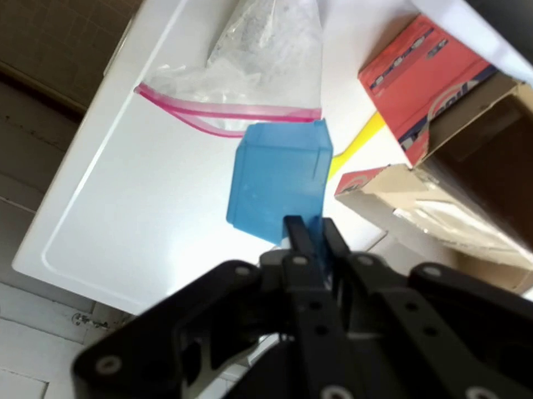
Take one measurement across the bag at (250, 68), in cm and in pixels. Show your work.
True size ≈ 20.6 cm
Endpoints: (158, 68), (321, 68)
Size in the image = 321 - 158 = 163 px
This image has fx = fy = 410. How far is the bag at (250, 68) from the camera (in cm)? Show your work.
Depth = focal length · true size / size in the image = 410 · 20.6 / 163 = 51.8 cm
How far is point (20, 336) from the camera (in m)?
0.87
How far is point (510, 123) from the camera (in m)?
0.56
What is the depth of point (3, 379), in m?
0.79
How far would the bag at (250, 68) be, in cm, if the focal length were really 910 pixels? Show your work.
Depth = focal length · true size / size in the image = 910 · 20.6 / 163 = 115.0 cm
